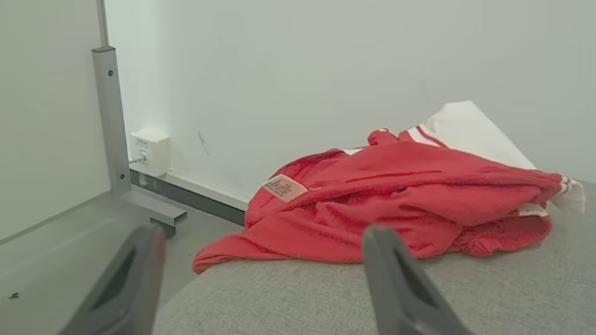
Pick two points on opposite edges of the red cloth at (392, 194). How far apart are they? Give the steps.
Real size ≈ 23.8 cm
Opposite edges: (250, 203), (561, 185)
Size in the image = sqrt((561 - 250)^2 + (203 - 185)^2) = 312 px
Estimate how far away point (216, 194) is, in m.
1.090
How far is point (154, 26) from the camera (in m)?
1.030
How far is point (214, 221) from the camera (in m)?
1.079
